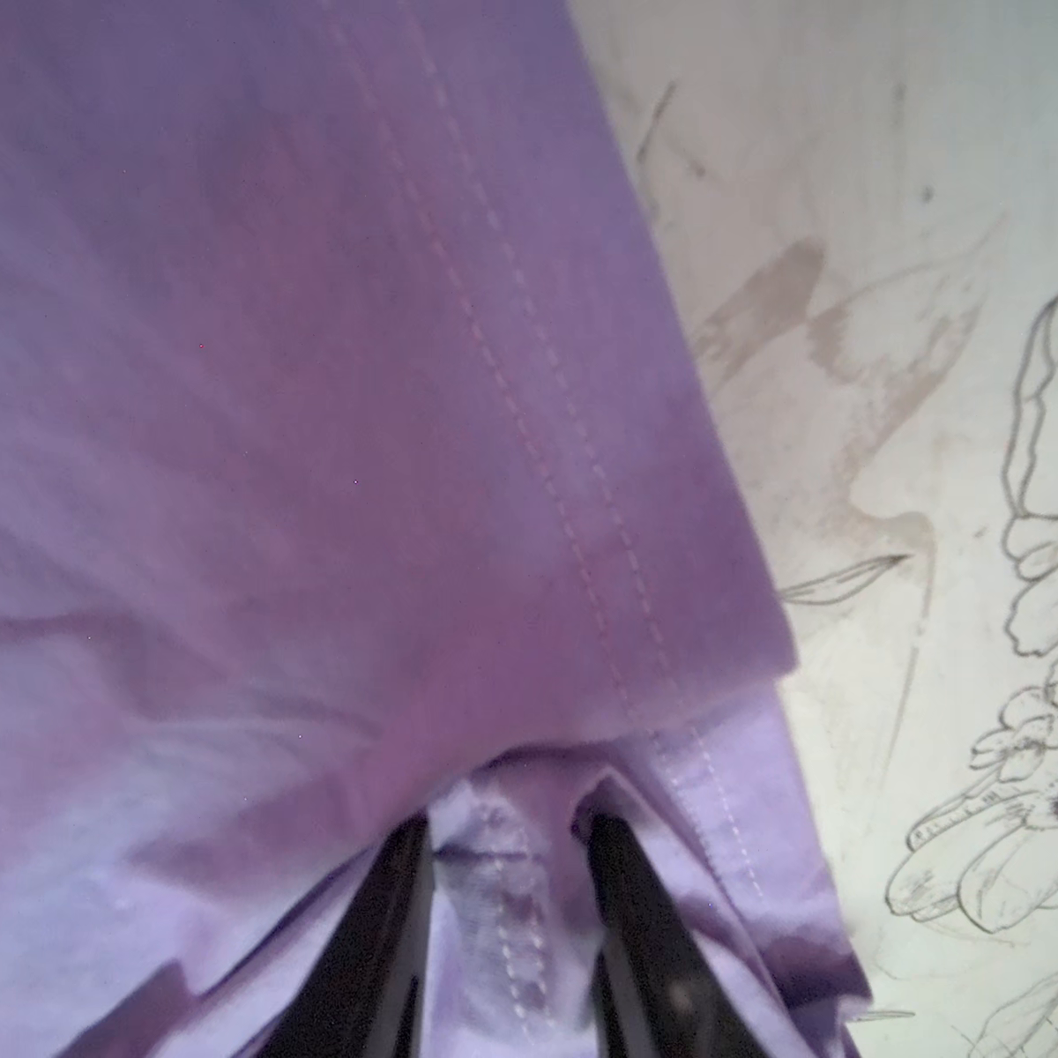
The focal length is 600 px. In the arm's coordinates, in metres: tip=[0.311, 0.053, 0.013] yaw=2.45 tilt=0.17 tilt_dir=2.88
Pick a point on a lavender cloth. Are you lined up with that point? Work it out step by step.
Lavender cloth: at (209, 497)
Spot straight below the gripper: (513, 850)
Gap right in the picture: about -0.037 m
Gap up in the picture: about 0.057 m
Picture right, in the arm's axes = (cos(yaw), sin(yaw)) = (cos(2.45), sin(2.45)) = (-0.770, 0.638)
Picture up, in the arm's axes = (-sin(yaw), cos(yaw)) = (-0.638, -0.770)
Move = gap right * picture right + gap up * picture up = -0.037 * (-0.770, 0.638) + 0.057 * (-0.638, -0.770) = (-0.008, -0.067) m
Goal = tip + move = (0.311, 0.053) + (-0.008, -0.067) = (0.303, -0.014) m
Length of the move = sqrt((-0.008)^2 + (-0.067)^2) = 0.067 m
Lined up (within 0.02 m)? 0.067 >= 0.02, so no
